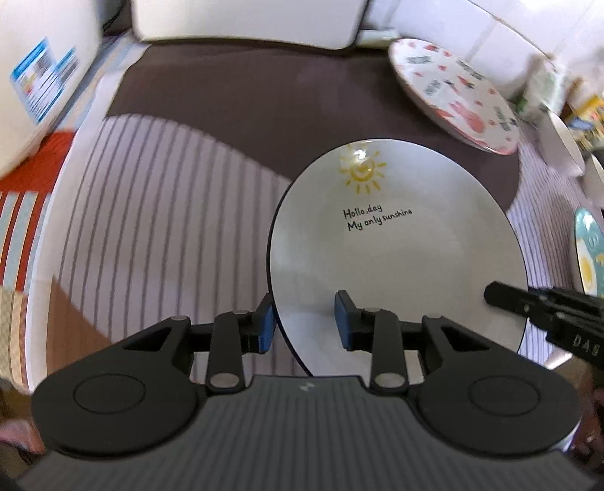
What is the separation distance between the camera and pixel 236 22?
229mm

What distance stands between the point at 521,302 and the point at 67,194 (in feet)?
1.140

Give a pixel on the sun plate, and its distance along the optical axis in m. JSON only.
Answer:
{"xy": [395, 265], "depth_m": 0.178}

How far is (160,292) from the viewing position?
0.157 m

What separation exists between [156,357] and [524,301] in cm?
21.2

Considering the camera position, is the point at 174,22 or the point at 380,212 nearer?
the point at 380,212

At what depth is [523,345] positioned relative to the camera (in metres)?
0.200

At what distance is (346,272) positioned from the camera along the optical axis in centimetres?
16.6

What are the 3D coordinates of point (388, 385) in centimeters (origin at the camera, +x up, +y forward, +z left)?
(-3.5, 5.9, -2.0)

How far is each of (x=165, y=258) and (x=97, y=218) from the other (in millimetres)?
66

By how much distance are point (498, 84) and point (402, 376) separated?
0.517 metres

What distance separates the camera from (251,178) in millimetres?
198

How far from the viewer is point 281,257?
143mm

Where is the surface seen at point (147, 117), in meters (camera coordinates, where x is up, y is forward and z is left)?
(0.106, 0.199, 0.136)

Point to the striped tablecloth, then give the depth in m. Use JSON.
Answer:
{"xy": [159, 211], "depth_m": 0.175}

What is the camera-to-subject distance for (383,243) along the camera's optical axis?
178 millimetres

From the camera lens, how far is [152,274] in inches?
6.29

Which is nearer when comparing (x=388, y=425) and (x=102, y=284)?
(x=388, y=425)

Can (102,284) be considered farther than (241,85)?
No
